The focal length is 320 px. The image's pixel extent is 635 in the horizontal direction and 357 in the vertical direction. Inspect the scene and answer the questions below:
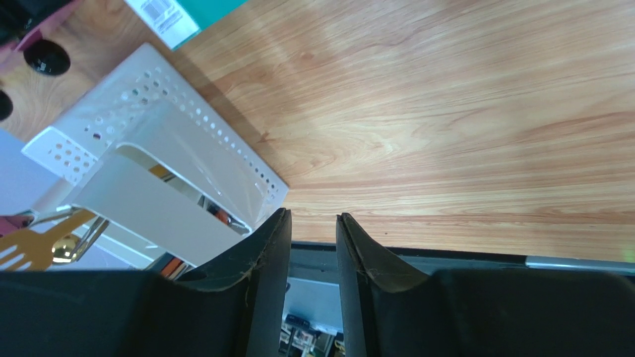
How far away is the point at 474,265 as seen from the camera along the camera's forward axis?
35.3 cm

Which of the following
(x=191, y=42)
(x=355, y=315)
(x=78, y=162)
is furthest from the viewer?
(x=78, y=162)

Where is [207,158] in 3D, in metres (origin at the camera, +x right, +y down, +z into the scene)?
(-0.091, -0.016, 0.273)

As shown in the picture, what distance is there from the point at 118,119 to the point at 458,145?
256 mm

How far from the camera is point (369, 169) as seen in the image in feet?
0.952

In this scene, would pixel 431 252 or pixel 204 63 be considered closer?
pixel 204 63

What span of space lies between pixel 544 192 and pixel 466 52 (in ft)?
0.434

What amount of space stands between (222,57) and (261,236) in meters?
0.187

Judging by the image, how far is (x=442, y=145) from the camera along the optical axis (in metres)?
0.234

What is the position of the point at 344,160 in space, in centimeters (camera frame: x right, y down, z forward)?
(2.8, -1.5, 29.3)

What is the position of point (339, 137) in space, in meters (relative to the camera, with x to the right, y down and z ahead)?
(0.022, -0.034, 0.270)

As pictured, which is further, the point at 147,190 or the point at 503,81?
the point at 147,190

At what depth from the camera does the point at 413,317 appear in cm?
4.0

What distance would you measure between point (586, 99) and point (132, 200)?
275 millimetres

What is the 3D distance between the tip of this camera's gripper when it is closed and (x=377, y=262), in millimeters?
68

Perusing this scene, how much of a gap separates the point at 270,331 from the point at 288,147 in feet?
0.756

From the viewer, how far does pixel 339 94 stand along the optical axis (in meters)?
0.233

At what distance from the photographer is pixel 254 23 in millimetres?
210

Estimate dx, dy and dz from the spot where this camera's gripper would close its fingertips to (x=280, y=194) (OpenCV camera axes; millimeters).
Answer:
(-36, 1, 203)

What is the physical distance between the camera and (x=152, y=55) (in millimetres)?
257

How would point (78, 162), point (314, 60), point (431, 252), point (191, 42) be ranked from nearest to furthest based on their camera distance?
point (314, 60) < point (191, 42) < point (78, 162) < point (431, 252)

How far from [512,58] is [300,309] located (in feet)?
2.751

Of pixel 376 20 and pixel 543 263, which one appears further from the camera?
pixel 543 263

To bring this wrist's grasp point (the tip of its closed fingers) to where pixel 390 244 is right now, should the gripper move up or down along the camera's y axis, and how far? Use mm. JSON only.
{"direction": "down", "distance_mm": 66}

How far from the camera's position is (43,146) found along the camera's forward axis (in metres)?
0.270

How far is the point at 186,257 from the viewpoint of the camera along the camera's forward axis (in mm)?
231

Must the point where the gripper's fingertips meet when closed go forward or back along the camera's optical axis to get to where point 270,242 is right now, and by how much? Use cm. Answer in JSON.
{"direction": "back", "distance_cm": 4.9}
